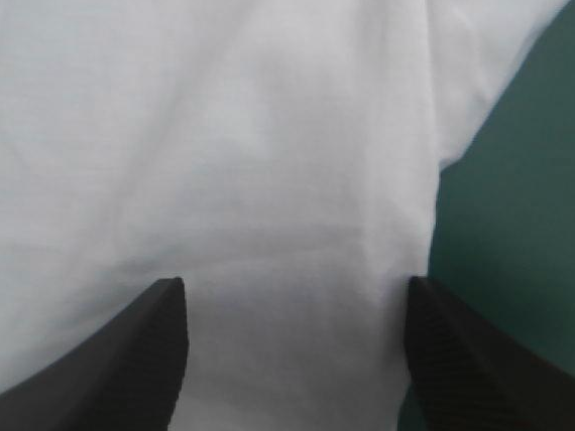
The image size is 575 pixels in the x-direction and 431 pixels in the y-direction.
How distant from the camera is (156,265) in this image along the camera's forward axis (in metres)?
0.14

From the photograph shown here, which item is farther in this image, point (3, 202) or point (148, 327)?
point (3, 202)

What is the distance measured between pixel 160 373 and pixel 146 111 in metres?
0.07

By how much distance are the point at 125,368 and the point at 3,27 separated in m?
0.11

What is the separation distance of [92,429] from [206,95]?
85 mm

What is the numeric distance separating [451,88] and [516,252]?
4.3 centimetres

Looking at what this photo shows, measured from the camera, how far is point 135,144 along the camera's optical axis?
0.14m

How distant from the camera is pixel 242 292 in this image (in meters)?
0.13

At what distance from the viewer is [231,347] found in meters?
0.14

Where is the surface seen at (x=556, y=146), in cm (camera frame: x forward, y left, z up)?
(12.0, -6.5, 1.7)

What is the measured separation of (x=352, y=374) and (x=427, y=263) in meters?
0.04

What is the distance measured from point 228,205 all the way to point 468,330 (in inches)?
2.61

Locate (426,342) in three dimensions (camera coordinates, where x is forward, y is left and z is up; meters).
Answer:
(0.108, -0.029, -0.027)

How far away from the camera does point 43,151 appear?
14.4cm

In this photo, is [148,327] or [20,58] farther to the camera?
[20,58]

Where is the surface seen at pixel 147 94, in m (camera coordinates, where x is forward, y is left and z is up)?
(0.135, 0.038, 0.033)

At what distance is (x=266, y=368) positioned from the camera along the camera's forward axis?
0.446 feet

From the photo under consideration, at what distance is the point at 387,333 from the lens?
0.13m

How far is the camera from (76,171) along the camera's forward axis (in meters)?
0.14

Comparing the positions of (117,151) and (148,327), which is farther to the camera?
(117,151)

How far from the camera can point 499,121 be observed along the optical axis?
0.12 metres
